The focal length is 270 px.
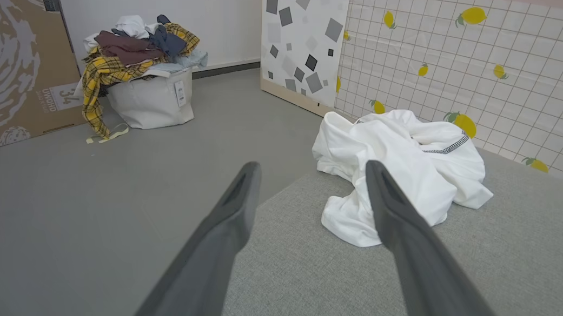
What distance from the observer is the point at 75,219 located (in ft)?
2.76

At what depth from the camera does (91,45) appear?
1.11 metres

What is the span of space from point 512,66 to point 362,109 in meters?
0.56

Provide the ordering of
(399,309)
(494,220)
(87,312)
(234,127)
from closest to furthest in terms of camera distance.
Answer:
1. (399,309)
2. (494,220)
3. (87,312)
4. (234,127)

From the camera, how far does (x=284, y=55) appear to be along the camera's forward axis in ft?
4.59

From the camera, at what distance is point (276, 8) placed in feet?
4.29

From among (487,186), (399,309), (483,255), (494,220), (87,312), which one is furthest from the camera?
(87,312)

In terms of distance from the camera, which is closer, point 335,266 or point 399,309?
point 399,309

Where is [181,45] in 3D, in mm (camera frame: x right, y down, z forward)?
(-418, -476, 1120)

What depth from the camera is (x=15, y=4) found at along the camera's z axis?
36.98 inches

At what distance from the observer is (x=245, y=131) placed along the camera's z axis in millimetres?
1285

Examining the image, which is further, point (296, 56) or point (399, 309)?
point (296, 56)

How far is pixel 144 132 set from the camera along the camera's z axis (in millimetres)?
1267

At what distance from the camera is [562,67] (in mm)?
652

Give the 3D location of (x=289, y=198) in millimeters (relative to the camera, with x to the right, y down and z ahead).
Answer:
(12, 56, 370)

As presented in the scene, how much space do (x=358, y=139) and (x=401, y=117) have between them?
0.14 meters

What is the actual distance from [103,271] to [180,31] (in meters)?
0.92

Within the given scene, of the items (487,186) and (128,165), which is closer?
(487,186)

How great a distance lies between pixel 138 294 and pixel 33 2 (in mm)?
1111

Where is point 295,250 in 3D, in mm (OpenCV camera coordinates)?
(15, 102, 292)

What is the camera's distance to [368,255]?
10.92 inches

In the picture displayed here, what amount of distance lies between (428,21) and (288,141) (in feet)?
2.33

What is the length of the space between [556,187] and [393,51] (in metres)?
0.77
